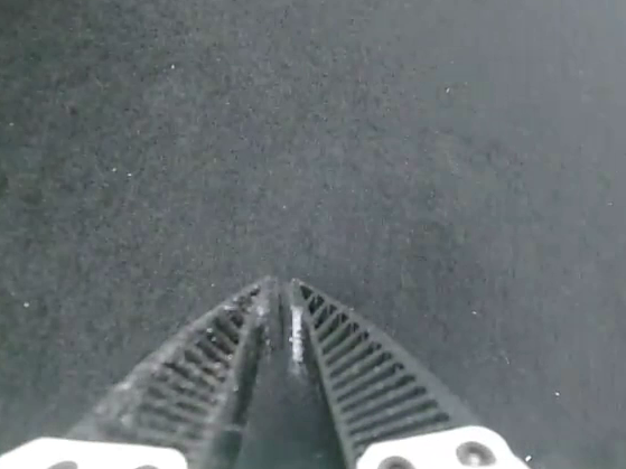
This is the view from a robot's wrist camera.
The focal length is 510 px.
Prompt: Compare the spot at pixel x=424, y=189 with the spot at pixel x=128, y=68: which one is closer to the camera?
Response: spot at pixel x=128, y=68

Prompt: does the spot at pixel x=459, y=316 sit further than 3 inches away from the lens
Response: yep

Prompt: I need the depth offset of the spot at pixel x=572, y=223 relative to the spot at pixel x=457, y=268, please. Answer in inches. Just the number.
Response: 1.3

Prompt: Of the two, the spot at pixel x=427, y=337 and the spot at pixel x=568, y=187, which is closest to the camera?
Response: spot at pixel x=427, y=337

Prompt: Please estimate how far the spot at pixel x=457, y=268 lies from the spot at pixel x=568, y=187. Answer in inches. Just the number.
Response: 3.2

